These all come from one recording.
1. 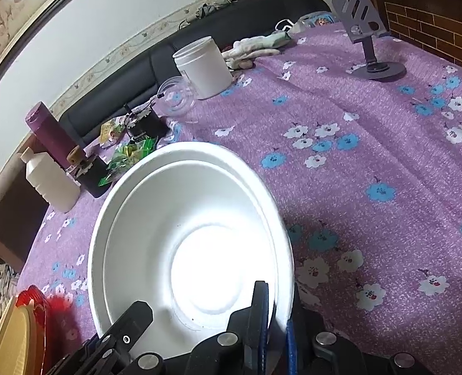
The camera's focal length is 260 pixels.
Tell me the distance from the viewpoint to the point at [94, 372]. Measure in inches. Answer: 3.3 inches
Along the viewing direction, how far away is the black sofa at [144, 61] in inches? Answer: 52.7 inches
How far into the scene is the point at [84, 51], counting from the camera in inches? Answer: 54.4 inches
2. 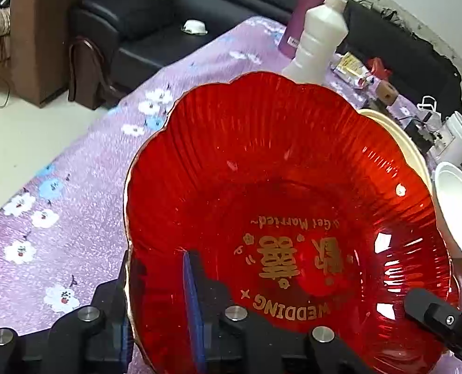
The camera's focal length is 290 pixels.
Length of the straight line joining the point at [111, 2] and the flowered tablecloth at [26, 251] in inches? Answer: 48.8 inches
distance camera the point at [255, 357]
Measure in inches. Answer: 2.5 inches
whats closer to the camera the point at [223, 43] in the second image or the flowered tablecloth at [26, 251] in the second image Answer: the flowered tablecloth at [26, 251] in the second image
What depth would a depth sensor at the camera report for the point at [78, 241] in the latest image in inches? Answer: 6.5 inches
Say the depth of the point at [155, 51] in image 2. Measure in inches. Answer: 41.1 inches
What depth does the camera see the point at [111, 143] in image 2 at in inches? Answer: 8.7 inches
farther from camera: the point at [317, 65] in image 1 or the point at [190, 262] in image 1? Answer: the point at [317, 65] in image 1
